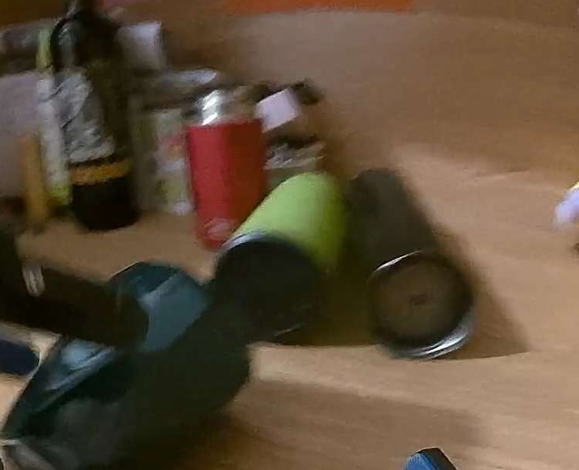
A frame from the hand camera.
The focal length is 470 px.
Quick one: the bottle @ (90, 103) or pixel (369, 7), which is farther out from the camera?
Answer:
Pixel (369, 7)
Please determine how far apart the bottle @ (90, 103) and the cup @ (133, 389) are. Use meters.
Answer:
0.336 m
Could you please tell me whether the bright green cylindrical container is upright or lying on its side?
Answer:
Lying on its side
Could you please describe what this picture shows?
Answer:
A blurry view of a wooden surface holding a red container, green and dark cylindrical containers, a dark glass bottle and a dark teal object, with assorted items behind.
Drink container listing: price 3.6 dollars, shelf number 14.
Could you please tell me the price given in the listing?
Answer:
The listed price is 3.6 dollars.
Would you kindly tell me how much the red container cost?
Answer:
Sorry, the photo can't show that.
